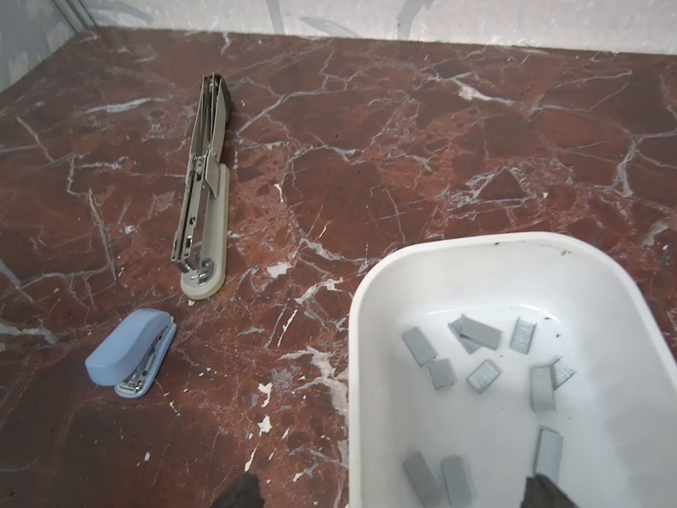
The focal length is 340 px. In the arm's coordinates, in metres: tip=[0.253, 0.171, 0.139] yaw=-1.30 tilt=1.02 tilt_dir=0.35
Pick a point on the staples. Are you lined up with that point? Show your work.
Staples: at (480, 334)
Where the gripper would land if it went straight down: (409, 503)
Gap right in the picture ≈ 0.057 m
Gap up in the picture ≈ 0.099 m
Picture right, in the arm's axes = (cos(yaw), sin(yaw)) = (cos(-1.30), sin(-1.30)) = (0.267, -0.964)
Picture up, in the arm's axes = (-sin(yaw), cos(yaw)) = (0.964, 0.267)
Move = gap right * picture right + gap up * picture up = 0.057 * (0.267, -0.964) + 0.099 * (0.964, 0.267) = (0.111, -0.029) m
Target = tip + move = (0.253, 0.171) + (0.111, -0.029) = (0.364, 0.142) m
Length of the move = sqrt(0.111^2 + (-0.029)^2) = 0.115 m
Lined up (within 0.02 m)? 0.115 >= 0.02, so no
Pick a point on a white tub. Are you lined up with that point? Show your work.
White tub: at (491, 239)
Where the gripper would land if it went straight down: (409, 503)
Gap right in the picture ≈ 0.061 m
Gap up in the picture ≈ 0.134 m
Picture right, in the arm's axes = (cos(yaw), sin(yaw)) = (cos(-1.30), sin(-1.30)) = (0.267, -0.964)
Picture up, in the arm's axes = (-sin(yaw), cos(yaw)) = (0.964, 0.267)
Move = gap right * picture right + gap up * picture up = 0.061 * (0.267, -0.964) + 0.134 * (0.964, 0.267) = (0.145, -0.023) m
Target = tip + move = (0.253, 0.171) + (0.145, -0.023) = (0.398, 0.148) m
Length of the move = sqrt(0.145^2 + (-0.023)^2) = 0.147 m
Lined up (within 0.02 m)? 0.147 >= 0.02, so no
